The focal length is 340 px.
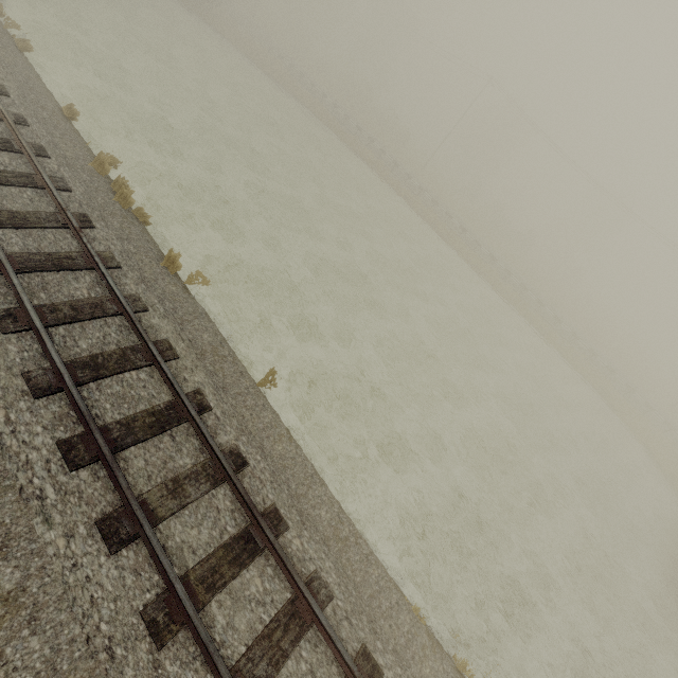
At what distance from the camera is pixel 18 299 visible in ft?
20.9

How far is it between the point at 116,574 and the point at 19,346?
4185mm

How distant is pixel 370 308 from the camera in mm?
16328

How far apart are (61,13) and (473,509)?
101 feet

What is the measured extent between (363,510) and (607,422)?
77.2 feet

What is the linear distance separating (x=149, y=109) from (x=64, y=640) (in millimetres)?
20652

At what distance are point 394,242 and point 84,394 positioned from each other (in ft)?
69.9

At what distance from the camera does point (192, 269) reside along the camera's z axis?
11398mm

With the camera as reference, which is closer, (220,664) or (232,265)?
(220,664)

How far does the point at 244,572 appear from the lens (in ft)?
18.6

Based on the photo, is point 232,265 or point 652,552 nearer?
point 232,265

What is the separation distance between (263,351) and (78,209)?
6.01 meters

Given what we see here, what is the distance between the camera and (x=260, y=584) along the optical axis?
5676 millimetres

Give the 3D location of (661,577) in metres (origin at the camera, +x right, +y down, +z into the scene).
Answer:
(13.69, 10.14, 14.38)

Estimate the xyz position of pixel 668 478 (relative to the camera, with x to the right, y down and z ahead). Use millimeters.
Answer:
(22298, 9413, 22906)

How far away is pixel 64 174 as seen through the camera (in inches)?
359

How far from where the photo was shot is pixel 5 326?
19.6ft

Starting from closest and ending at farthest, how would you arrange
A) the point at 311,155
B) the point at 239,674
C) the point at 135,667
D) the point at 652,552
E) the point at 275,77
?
1. the point at 135,667
2. the point at 239,674
3. the point at 652,552
4. the point at 311,155
5. the point at 275,77

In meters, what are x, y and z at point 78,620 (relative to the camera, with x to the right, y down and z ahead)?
(-3.41, 3.69, 4.45)

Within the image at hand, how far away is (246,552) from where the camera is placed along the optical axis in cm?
580

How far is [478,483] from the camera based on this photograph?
12281mm

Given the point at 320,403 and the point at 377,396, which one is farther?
the point at 377,396

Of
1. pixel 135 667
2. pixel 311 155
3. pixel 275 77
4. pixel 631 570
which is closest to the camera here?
pixel 135 667
